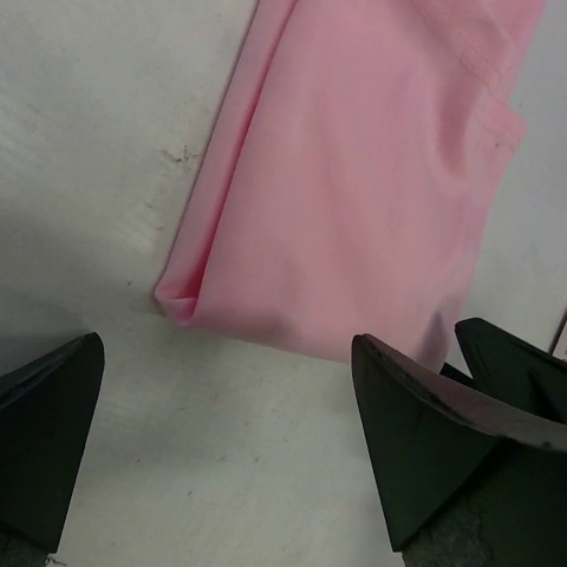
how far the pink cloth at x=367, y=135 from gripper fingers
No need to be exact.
10 centimetres.
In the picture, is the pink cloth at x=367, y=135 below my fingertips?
No.
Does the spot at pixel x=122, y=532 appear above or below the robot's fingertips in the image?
Below.
